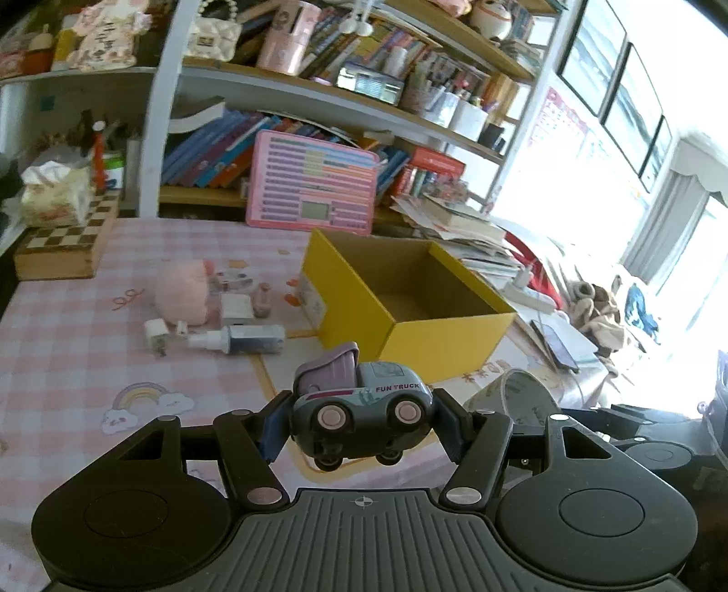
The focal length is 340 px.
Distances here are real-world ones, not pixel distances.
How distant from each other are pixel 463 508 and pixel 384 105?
32.40 inches

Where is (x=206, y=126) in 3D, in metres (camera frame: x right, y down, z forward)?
(-0.343, -0.405, 0.594)

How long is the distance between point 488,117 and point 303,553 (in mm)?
1097

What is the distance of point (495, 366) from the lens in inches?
21.51

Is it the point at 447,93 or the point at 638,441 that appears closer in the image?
the point at 638,441

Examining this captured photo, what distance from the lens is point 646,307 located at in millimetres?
2344

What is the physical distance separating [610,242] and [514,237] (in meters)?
1.847

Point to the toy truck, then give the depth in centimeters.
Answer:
(360, 410), 11.8 centimeters

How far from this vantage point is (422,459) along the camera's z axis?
34.6cm

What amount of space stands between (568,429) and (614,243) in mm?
3167

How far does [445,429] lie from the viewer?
11.4 centimetres

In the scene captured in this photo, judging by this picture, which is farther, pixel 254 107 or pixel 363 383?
pixel 254 107

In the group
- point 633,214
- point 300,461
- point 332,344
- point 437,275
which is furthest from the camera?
point 633,214

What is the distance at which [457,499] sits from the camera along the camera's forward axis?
58mm

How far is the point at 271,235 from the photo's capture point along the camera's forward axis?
0.674 metres

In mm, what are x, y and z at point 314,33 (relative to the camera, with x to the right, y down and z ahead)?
(-112, -622, 556)

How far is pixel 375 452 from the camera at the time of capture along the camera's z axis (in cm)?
12.3

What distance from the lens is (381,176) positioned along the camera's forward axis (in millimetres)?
886
